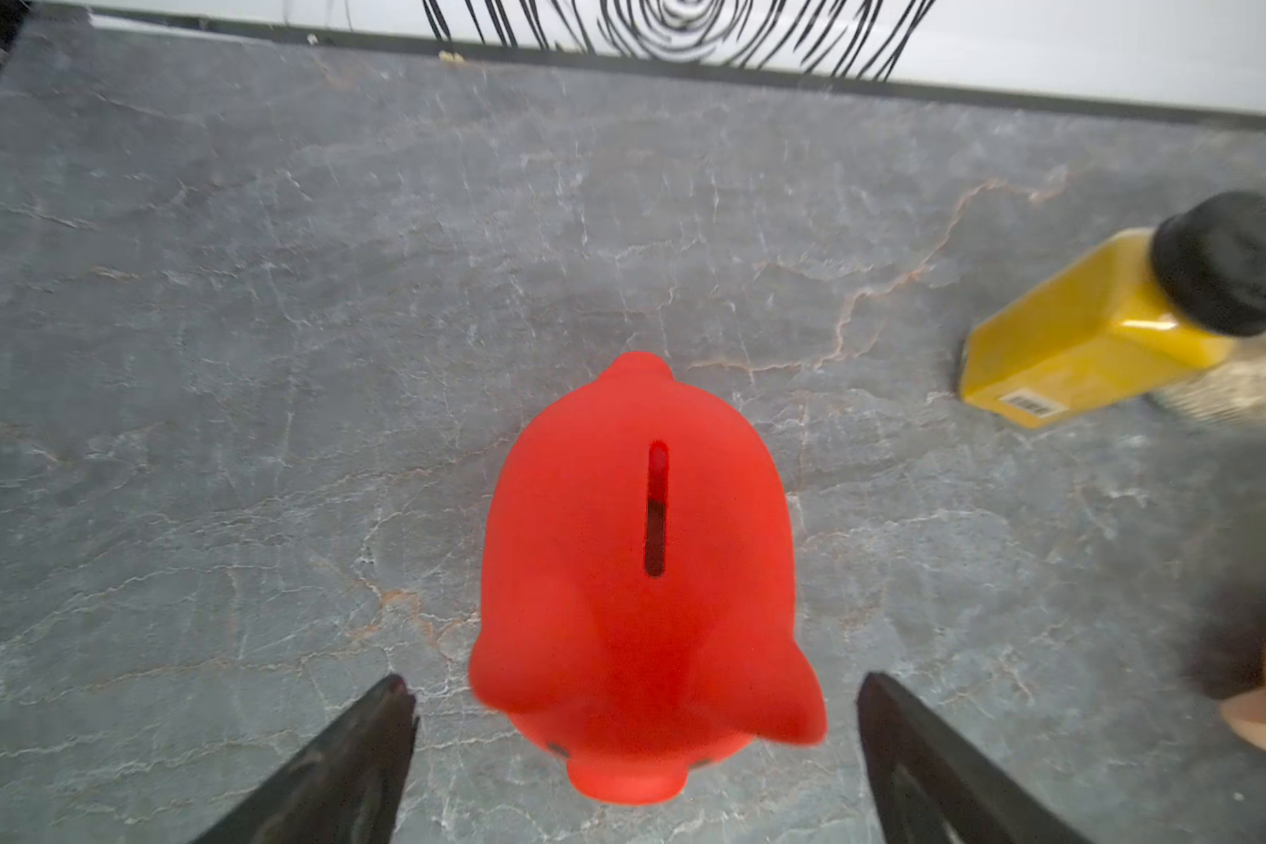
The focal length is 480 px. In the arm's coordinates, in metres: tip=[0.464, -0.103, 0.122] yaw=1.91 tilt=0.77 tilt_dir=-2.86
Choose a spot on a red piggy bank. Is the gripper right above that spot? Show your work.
Red piggy bank: pixel (635, 657)
Spot straight below the gripper: (629, 676)
Offset right in the image ≈ 0.001 m
Offset up in the image ≈ 0.004 m
Image right, in the arm's axes = (cos(yaw), sin(yaw)) = (cos(1.91), sin(1.91)) = (-0.333, 0.943)
Image up, in the arm's axes = (-sin(yaw), cos(yaw)) = (-0.943, -0.333)
Move = offset right × image right + offset up × image up = 0.001 × (-0.333, 0.943) + 0.004 × (-0.943, -0.333) = (-0.004, 0.000) m
Target = tip + move = (0.464, -0.103) + (-0.004, 0.000) = (0.460, -0.103) m
Distance to move = √((-0.004)² + 0.000²) = 0.004 m
Lined up (within 0.02 m)? 0.004 < 0.02, so yes
